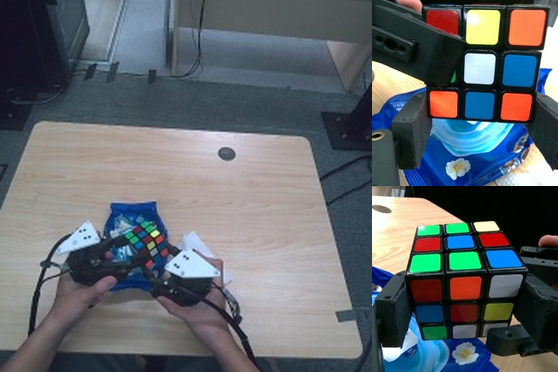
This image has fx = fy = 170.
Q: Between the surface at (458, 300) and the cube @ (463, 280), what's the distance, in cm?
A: 1.3 cm
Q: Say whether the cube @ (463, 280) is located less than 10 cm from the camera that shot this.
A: yep
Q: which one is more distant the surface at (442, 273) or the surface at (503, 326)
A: the surface at (503, 326)
